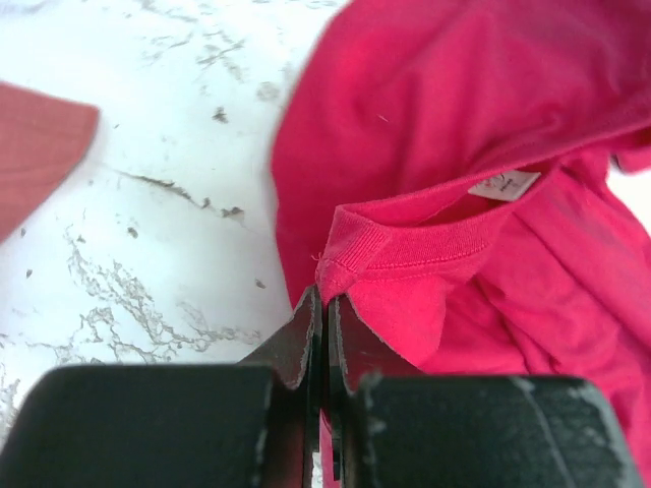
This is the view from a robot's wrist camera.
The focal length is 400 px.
1. How far does the surface at <583, 246> lie from the point of view of this shot (inches)?
8.7
2. Compute the norm of the vector from the surface at <614, 149> to the surface at <580, 328>. [inches]
4.2
3. Depth estimate for the surface at <580, 328>, please. [inches]
8.8
4. depth from camera for the surface at <446, 189>
[inches]
6.9
5. Which one's further back, the surface at <465, 242> or the surface at <381, 14>?
surface at <381, 14>
6. What's the camera depth reading for the surface at <614, 149> (inches)?
9.1
7. Less than 4 inches from the camera: is that where the surface at <74, 168> is? True or false?
False
